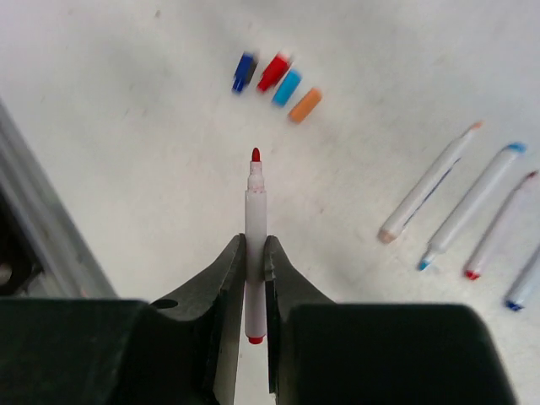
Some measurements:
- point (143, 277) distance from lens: 0.31 m
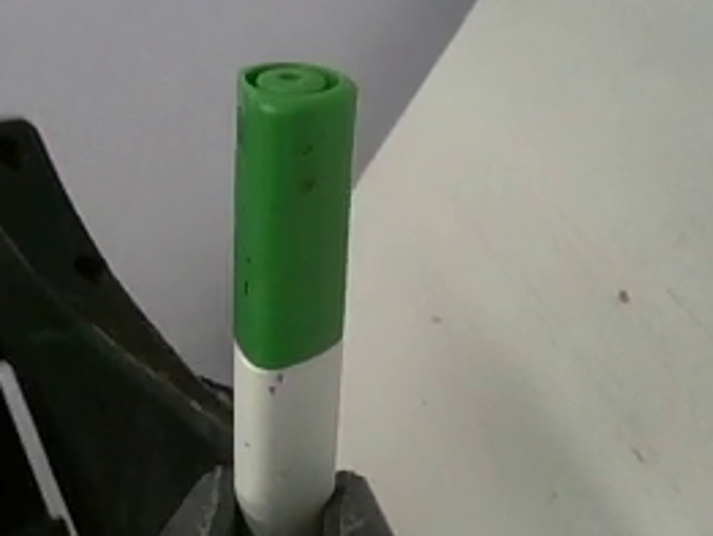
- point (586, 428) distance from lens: 0.39 m
